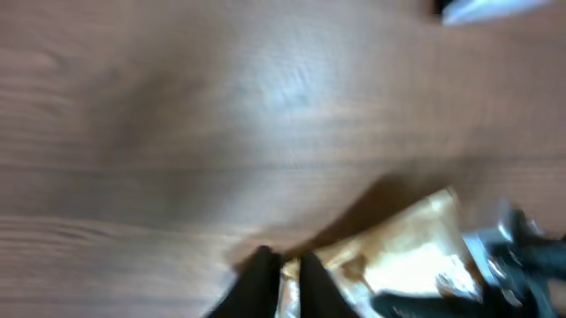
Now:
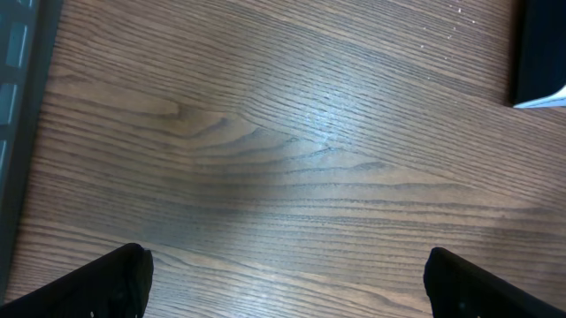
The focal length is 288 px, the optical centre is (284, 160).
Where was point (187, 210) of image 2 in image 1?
[90, 172]
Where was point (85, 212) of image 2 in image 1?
out of view
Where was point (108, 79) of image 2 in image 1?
out of view
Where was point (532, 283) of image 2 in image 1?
[483, 203]
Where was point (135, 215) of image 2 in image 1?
[30, 186]
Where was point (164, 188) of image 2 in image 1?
[56, 151]
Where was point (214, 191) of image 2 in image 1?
[117, 147]
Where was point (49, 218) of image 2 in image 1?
out of view
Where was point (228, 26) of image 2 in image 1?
out of view
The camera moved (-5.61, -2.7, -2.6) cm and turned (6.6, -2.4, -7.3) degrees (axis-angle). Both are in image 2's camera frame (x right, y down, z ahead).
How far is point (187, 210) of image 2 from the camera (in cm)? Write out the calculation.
In image 1: (90, 172)
Lens distortion: small
Without the rotation = (90, 172) rotated by (-6.6, 2.4, 7.3) degrees = (104, 181)
Shift in x = 104 - 187 = -83 px
Pixels from centre = 104 - 284 = -180 px
Depth = (focal length * move right - pixels from centre * move ahead) / shift = (288 * (-5.61) - (-180) * (-2.6)) / (-83) = (-1615.68 - 468) / (-83) = -2083.68 / (-83) = 25.1 cm
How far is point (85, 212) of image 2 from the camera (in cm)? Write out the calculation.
In image 1: out of view, so can't triangulate
Depth by eye ~ 23.7 cm
